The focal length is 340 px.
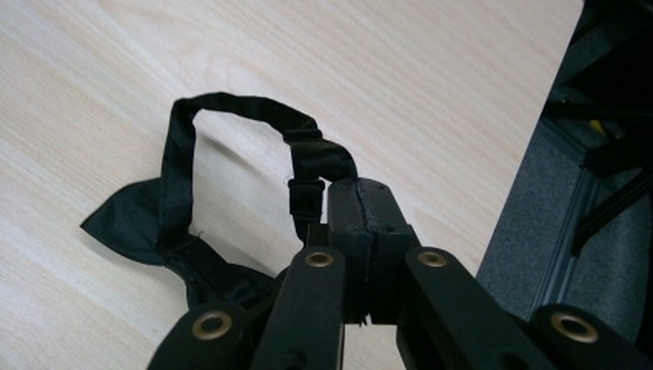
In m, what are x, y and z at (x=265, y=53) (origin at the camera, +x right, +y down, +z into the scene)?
(-0.042, -0.091, 0.231)

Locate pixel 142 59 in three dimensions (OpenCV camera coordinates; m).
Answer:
(-0.113, -0.077, 0.206)

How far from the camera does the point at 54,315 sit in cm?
15.7

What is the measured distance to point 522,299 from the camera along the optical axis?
3.313 feet

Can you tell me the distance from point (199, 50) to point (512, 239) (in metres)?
1.108

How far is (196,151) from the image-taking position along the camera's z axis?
19.8 cm

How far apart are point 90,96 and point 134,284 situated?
0.362ft

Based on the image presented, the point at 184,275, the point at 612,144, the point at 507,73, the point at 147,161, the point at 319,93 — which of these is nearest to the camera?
the point at 184,275

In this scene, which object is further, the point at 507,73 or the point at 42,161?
the point at 507,73

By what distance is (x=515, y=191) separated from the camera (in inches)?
43.80

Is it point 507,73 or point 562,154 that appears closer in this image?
point 507,73

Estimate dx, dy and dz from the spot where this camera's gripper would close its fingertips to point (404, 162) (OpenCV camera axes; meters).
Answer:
(0.046, -0.022, 0.123)

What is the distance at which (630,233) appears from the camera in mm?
1203

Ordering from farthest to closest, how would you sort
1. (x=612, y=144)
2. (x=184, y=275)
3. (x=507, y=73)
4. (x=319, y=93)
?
1. (x=612, y=144)
2. (x=507, y=73)
3. (x=319, y=93)
4. (x=184, y=275)

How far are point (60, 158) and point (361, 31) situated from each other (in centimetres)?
21.6

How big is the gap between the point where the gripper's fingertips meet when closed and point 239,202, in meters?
0.103

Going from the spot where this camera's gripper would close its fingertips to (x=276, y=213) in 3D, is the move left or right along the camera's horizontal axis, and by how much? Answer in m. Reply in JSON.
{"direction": "left", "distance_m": 0.038}

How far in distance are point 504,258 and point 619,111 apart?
575mm

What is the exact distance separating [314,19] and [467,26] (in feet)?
0.468

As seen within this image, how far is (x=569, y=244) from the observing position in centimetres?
111.5

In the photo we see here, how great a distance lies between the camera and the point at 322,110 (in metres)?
0.230

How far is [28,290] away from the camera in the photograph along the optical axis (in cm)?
15.7

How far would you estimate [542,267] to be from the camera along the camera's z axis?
106.1 centimetres

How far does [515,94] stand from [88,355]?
0.343m

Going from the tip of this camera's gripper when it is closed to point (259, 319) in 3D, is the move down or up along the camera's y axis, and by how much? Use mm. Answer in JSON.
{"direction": "down", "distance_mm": 20}

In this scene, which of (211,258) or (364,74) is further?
(364,74)

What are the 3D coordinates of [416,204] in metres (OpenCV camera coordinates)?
(0.062, 0.013, 0.228)
